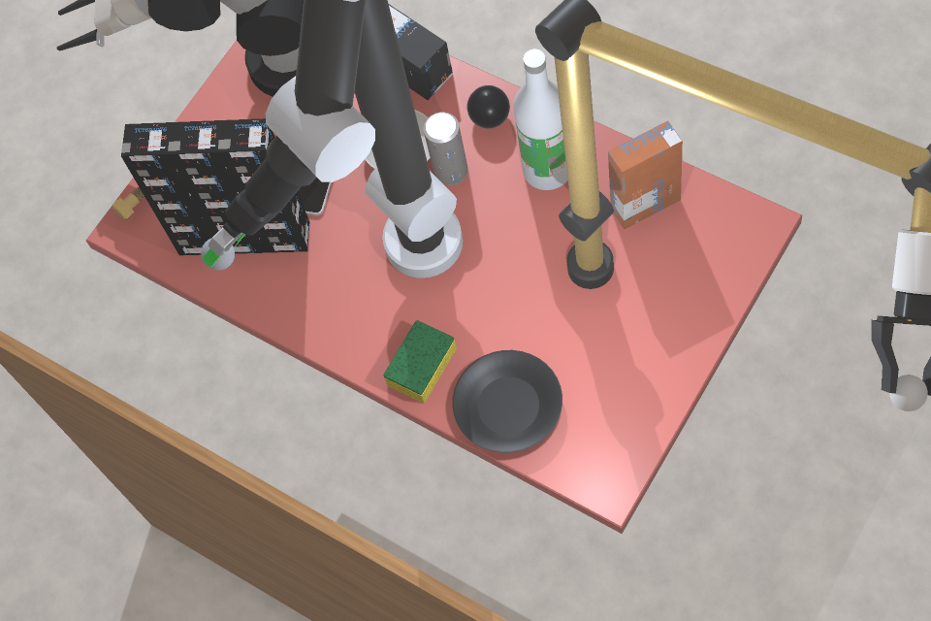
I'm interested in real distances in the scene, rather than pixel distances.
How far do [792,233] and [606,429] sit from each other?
1.366ft

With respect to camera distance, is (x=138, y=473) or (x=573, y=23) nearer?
(x=573, y=23)

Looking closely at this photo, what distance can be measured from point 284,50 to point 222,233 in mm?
582

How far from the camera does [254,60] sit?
8.437 ft

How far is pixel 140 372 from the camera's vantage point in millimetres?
3354

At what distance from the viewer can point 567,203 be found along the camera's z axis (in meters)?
2.442

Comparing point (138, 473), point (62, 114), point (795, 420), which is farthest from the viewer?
point (62, 114)

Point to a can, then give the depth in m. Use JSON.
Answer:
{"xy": [445, 147], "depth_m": 2.372}

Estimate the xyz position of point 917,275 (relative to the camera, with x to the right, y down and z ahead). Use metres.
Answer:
(0.515, -0.040, 1.831)

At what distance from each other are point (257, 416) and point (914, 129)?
150.2 centimetres

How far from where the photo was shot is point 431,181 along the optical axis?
2.264 meters

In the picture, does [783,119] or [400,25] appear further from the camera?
[400,25]

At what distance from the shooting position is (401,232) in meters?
2.349

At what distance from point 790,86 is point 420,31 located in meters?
1.251

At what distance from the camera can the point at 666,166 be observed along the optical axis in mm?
2308

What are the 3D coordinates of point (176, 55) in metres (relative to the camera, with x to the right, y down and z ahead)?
(-0.663, -0.583, 3.684)

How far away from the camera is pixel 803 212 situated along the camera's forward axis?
10.979 ft

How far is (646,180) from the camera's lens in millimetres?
2315
